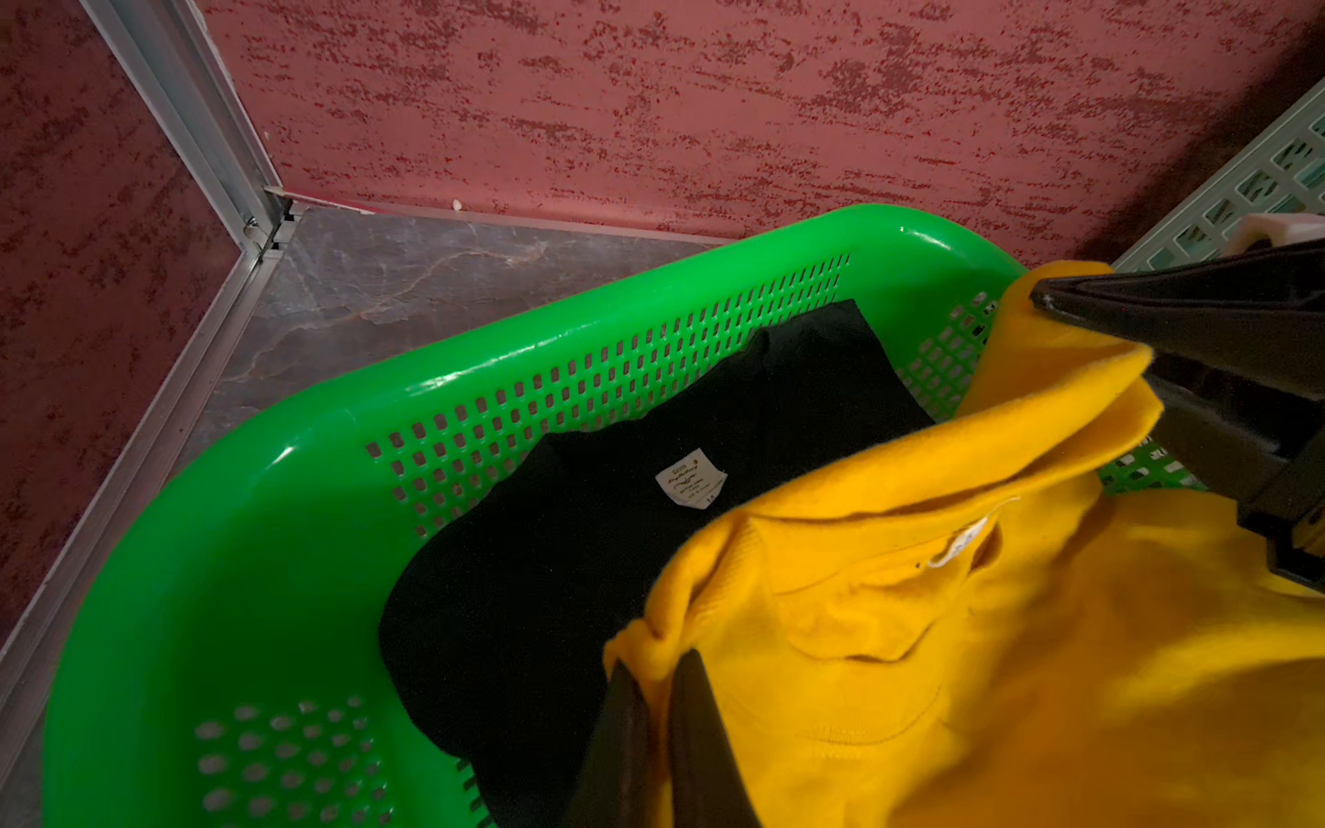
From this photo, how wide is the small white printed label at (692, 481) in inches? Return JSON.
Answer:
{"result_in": 1.1}
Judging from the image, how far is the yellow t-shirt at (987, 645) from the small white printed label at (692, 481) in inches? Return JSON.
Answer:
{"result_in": 5.4}
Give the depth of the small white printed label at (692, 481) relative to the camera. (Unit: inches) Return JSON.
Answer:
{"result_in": 9.3}
